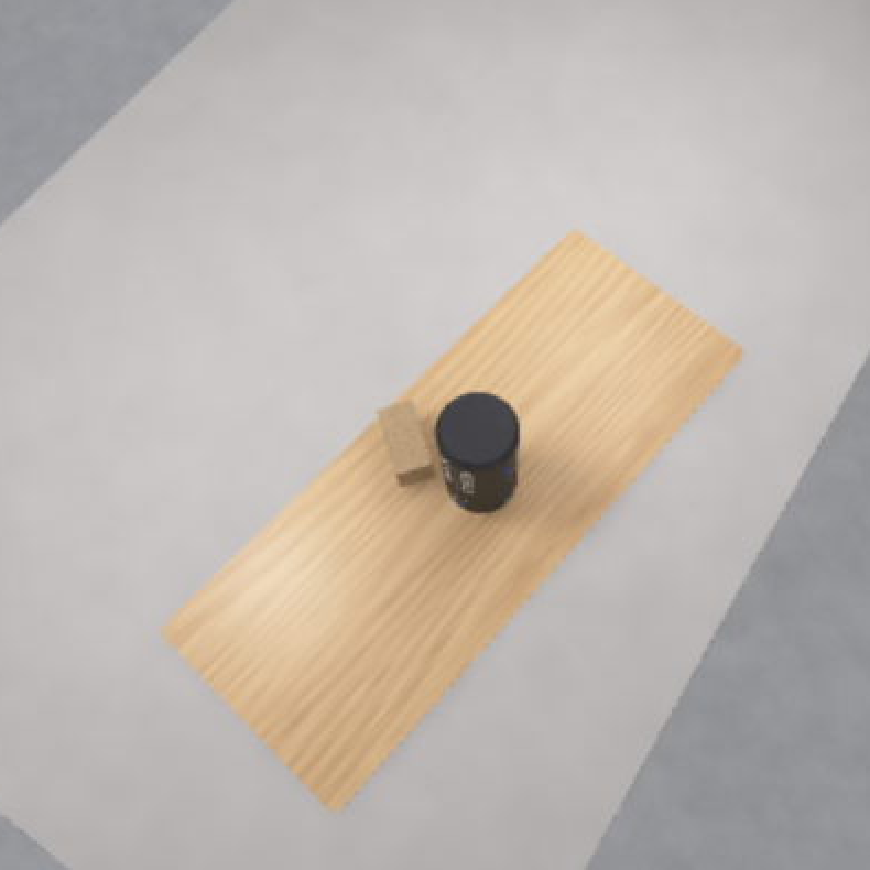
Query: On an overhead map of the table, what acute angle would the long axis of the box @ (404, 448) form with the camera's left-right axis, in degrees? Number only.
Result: 74
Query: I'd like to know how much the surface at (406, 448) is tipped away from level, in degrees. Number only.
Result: 0
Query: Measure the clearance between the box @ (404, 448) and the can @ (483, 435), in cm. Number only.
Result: 1.0
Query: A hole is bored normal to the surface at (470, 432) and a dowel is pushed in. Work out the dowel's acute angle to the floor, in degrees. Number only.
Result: 90
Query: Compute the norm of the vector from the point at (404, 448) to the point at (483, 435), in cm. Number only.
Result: 11.7
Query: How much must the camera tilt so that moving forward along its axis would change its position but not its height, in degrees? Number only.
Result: 67
